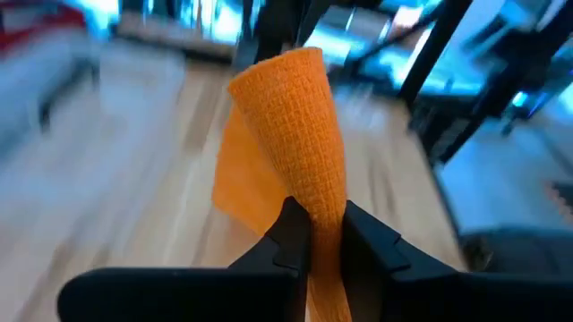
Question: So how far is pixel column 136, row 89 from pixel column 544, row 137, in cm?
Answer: approx 286.7 cm

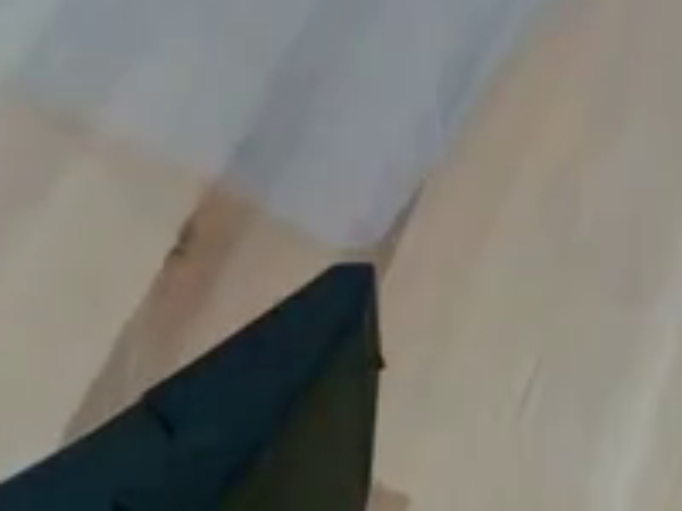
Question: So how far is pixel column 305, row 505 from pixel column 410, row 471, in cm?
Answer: approx 17.4 cm

